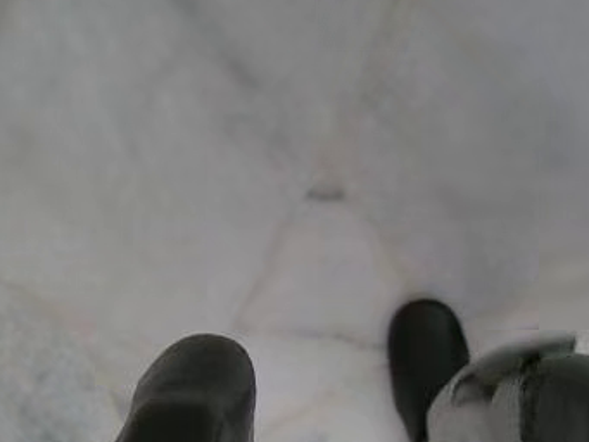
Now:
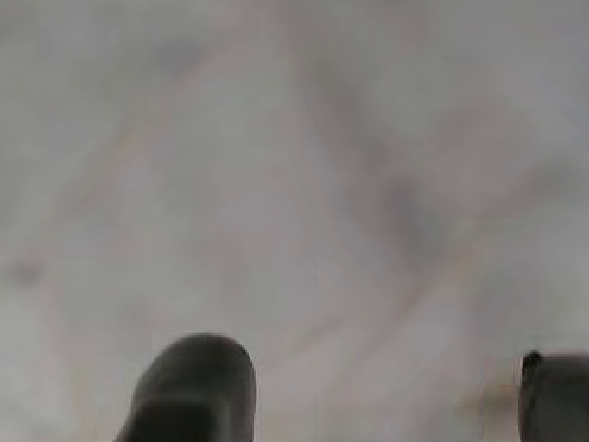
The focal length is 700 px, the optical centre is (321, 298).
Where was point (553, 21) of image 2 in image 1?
out of view
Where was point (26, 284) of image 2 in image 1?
[327, 202]
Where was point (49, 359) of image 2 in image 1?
[378, 273]
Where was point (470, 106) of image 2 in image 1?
out of view
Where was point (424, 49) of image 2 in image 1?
out of view
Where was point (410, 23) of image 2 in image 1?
out of view
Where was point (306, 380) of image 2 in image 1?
out of view
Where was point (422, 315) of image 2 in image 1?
out of view
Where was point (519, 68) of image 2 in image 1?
out of view
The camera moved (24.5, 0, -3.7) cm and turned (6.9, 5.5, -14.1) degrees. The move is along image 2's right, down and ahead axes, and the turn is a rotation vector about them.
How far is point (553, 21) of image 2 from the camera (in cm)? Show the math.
Match in image 1: out of view, so can't triangulate
Depth ≈ 78.8 cm
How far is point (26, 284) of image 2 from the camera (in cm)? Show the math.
Match in image 1: (327, 202)
Lens distortion: small
Without the rotation = (327, 202) rotated by (-6.9, -5.5, 14.1) degrees = (273, 282)
Parallax in x = 273 − 26 = 247 px
Pixels from centre = 273 − 321 = -48 px
Depth = (focal length × move right − pixels from centre × move ahead) / parallax = (700 × 24.5 − (-48) × (-3.7)) / 247 = (17150 − 177.6) / 247 = 16972.4 / 247 = 68.7 cm
